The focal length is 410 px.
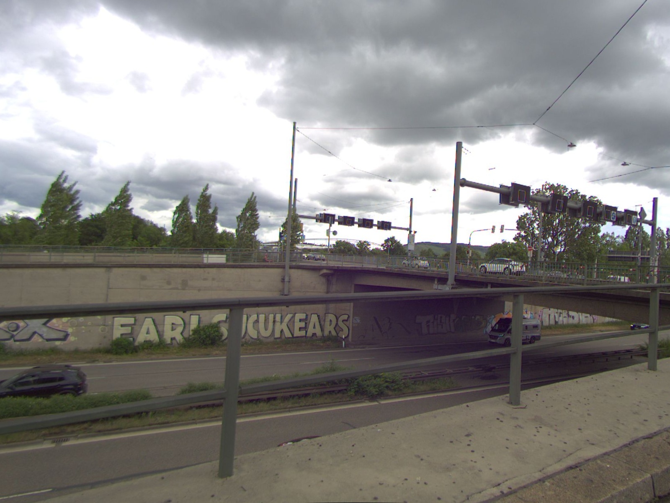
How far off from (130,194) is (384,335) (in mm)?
27523

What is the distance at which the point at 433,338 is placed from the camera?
39.8m

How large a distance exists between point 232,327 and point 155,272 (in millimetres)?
7146

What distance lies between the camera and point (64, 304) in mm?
28626

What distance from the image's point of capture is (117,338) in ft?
96.0

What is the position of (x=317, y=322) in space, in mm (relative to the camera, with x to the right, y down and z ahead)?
(-1571, 6147, 37026)

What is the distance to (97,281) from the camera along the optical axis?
1164 inches

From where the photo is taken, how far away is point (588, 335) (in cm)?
4604

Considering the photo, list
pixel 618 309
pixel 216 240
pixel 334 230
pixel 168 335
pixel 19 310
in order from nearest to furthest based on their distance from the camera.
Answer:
pixel 618 309 → pixel 19 310 → pixel 168 335 → pixel 334 230 → pixel 216 240

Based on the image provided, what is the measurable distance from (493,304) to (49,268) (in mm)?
42637

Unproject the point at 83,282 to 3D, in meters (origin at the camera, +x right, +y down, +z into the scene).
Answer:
(-17.12, 2.05, 29.16)

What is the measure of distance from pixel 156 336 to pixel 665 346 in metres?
44.0

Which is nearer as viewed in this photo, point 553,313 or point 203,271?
point 203,271

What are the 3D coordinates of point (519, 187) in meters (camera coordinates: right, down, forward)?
(12.34, -4.15, 27.02)

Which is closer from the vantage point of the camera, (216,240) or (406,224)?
(216,240)

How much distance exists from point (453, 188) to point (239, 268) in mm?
18230

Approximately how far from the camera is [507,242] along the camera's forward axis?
2872 inches

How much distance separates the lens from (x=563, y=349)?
3632cm

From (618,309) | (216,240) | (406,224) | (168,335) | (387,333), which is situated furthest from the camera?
(406,224)

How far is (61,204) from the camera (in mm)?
37942

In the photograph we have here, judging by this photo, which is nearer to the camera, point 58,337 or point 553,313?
point 58,337

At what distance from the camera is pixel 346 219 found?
5791 centimetres

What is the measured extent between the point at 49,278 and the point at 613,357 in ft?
140
